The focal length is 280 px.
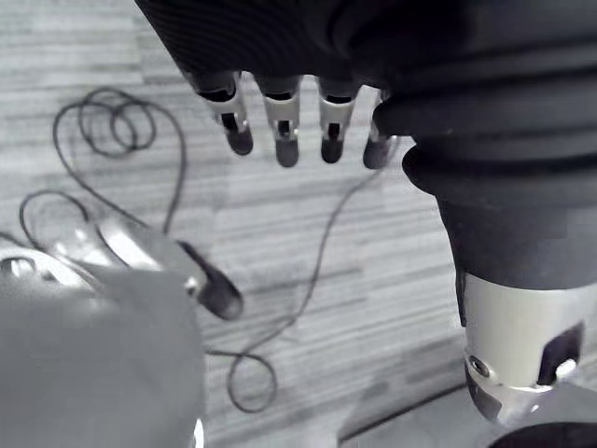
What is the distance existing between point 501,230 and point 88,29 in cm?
72.7

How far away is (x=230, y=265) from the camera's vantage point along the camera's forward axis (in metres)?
0.581

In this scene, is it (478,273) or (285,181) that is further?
(285,181)

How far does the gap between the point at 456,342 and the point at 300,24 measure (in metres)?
0.838

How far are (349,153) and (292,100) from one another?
0.539 m

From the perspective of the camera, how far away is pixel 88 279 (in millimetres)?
205

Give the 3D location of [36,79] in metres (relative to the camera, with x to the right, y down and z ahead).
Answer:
(-0.472, -0.267, 0.490)

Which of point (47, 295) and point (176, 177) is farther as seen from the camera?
point (176, 177)

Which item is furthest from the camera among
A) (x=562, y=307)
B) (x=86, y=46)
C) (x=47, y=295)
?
(x=86, y=46)

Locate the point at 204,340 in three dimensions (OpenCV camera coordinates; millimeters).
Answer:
(-202, 216, 566)

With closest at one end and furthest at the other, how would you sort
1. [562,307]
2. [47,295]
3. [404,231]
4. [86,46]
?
[562,307] → [47,295] → [86,46] → [404,231]

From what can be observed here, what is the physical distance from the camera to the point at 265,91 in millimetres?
132

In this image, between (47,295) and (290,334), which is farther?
(290,334)

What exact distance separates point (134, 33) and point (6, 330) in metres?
0.617

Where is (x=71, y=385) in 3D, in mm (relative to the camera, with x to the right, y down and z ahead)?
(-98, 64, 118)

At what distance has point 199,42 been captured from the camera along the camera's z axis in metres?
0.085

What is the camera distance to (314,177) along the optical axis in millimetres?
633

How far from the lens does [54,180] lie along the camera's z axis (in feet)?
1.631

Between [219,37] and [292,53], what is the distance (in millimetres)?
21

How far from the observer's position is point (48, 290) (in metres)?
0.160

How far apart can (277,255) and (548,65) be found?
0.579 meters

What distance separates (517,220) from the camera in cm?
6.4

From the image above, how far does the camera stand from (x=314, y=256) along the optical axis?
0.631 meters
